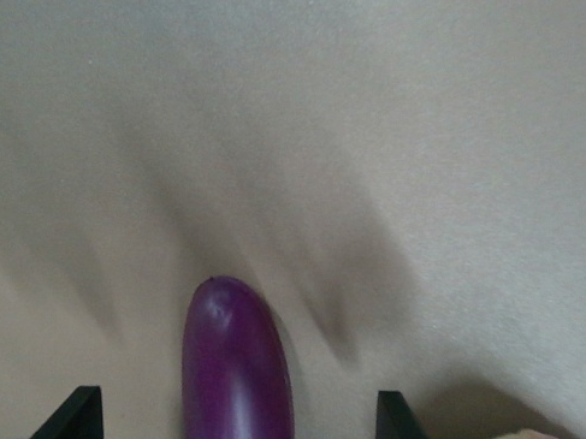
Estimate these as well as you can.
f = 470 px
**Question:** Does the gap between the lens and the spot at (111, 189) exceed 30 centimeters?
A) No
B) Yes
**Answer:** A

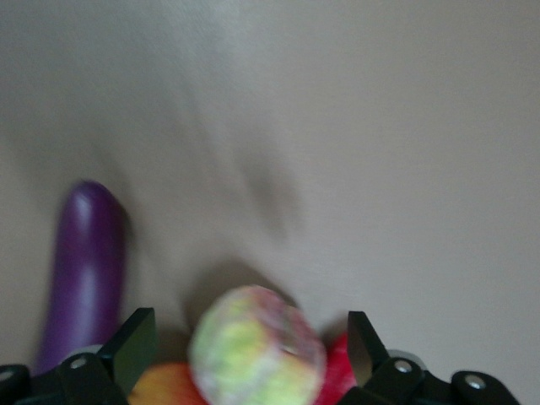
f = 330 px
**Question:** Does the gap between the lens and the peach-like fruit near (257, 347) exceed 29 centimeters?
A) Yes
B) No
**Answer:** B

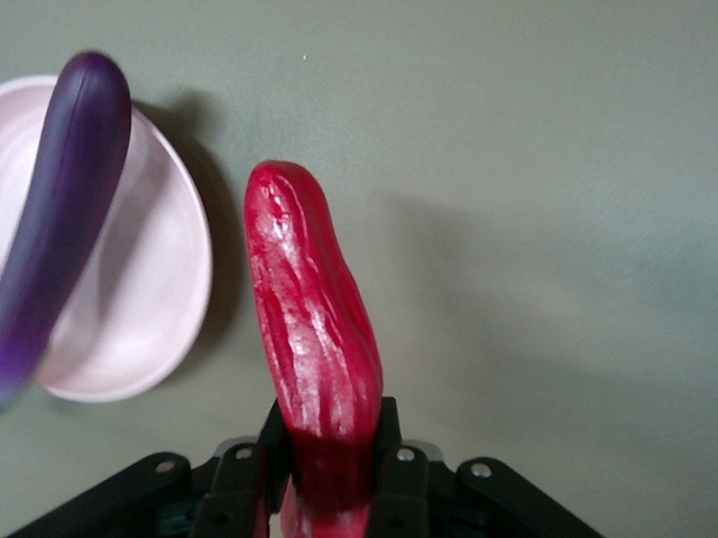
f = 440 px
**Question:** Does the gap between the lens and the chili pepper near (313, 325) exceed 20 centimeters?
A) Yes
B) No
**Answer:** B

